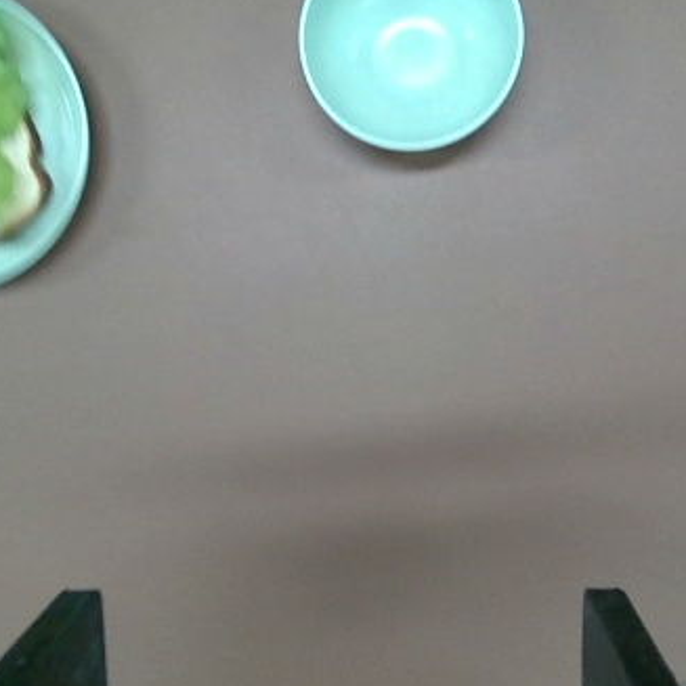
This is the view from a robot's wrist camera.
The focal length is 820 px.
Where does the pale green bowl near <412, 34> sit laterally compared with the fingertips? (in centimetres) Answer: Right by 2.0 cm
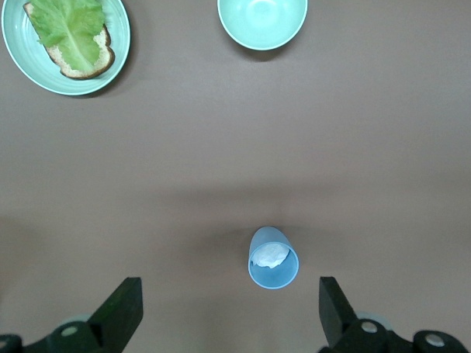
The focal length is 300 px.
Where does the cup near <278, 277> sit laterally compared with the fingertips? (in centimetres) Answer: Right by 5.6 cm
